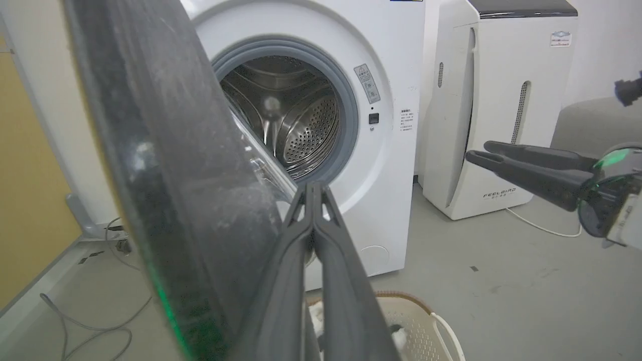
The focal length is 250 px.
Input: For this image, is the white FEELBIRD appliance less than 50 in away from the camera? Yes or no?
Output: Yes.
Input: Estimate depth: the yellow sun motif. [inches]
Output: Can't see any yellow sun motif.
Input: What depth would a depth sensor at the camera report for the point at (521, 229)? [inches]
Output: 33.3
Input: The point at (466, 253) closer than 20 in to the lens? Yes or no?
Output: No.
